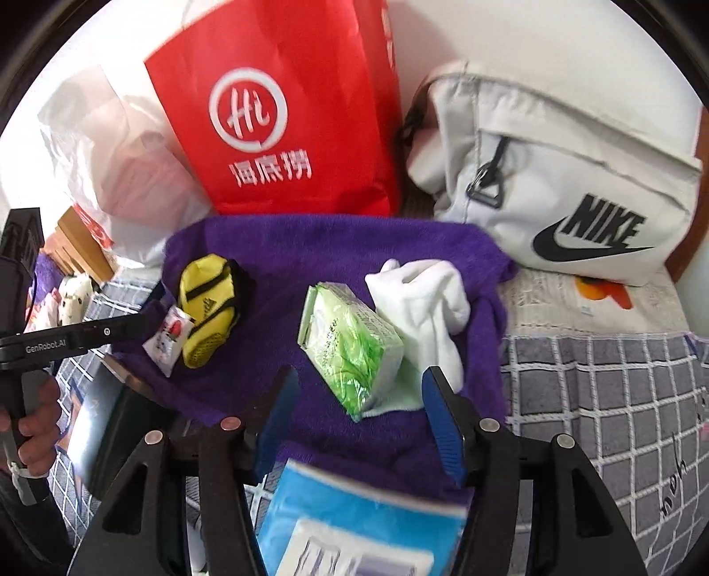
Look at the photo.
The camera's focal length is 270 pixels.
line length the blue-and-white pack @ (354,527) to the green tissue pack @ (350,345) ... 0.097 m.
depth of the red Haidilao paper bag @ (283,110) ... 0.181 m.
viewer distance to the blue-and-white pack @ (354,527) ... 0.088 m.
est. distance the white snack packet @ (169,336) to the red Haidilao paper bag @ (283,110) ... 0.230 m.
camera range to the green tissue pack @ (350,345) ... 0.153 m.
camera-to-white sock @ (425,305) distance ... 0.157 m.
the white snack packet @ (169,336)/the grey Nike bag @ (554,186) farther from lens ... The white snack packet.
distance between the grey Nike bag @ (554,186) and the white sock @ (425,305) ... 0.147 m.
